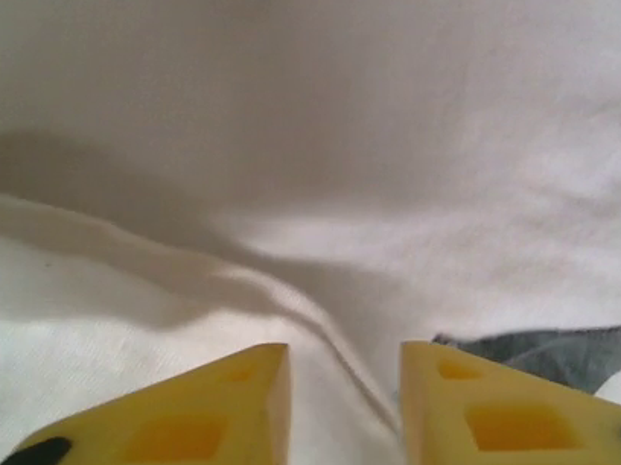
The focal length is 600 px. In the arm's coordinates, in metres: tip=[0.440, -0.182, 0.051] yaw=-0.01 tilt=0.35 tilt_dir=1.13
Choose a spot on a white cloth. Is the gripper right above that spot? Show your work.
White cloth: at (454, 60)
Where the gripper would land: (323, 295)
Gap right in the image ≈ 0.028 m
Gap up in the image ≈ 0.048 m
Image right, in the arm's axes = (cos(yaw), sin(yaw)) = (cos(-0.01), sin(-0.01)) = (1.000, -0.010)
Image up, in the arm's axes = (-sin(yaw), cos(yaw)) = (0.010, 1.000)
Move = gap right × image right + gap up × image up = 0.028 × (1.000, -0.010) + 0.048 × (0.010, 1.000) = (0.028, 0.048) m
New position = tip + move = (0.440, -0.182) + (0.028, 0.048) = (0.468, -0.134) m
Distance to move = √(0.028² + 0.048²) = 0.056 m
Lined up (within 0.02 m)? 0.056 ≥ 0.02, so no
